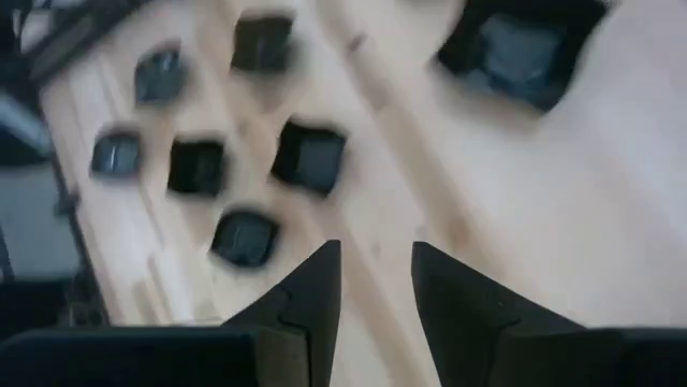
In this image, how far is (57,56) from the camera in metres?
0.585

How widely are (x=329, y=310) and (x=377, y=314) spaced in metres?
0.356

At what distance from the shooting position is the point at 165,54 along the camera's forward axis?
0.506 m

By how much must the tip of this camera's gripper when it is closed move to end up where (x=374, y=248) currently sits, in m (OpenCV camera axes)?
(0.027, 0.044, 0.314)

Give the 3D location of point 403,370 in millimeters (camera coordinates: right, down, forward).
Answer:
(69, 198, 399)

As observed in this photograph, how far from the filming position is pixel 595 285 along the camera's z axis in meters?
0.357

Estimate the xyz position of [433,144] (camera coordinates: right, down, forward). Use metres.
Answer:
(0.107, -0.061, 0.417)

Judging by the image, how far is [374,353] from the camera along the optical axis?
1.346 feet

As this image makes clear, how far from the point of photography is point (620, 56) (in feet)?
1.219

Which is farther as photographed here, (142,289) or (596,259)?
(142,289)

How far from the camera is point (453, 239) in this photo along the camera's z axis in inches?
15.73

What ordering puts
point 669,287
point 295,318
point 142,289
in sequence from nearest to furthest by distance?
point 295,318 < point 669,287 < point 142,289

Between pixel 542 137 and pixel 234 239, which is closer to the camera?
pixel 542 137

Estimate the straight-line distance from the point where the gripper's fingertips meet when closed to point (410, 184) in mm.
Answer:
320

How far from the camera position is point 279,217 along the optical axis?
0.462 metres

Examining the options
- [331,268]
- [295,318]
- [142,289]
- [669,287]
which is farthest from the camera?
[142,289]

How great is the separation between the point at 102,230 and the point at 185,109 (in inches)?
9.07

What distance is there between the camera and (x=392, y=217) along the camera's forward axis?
421 mm

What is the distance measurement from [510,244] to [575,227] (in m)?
0.067

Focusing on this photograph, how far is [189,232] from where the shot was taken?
49.8 cm

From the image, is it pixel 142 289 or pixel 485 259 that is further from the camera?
pixel 142 289

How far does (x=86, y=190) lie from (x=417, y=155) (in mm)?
520

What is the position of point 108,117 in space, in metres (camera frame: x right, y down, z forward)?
(-0.376, -0.127, 0.561)

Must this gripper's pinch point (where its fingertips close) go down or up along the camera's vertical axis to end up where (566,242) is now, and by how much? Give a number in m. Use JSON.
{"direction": "down", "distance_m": 0.030}

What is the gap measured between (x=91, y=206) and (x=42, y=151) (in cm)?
14.6

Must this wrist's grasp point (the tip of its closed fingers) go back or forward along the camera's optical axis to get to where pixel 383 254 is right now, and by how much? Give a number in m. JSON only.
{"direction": "forward", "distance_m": 0.310}

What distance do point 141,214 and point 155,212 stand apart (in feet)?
0.086
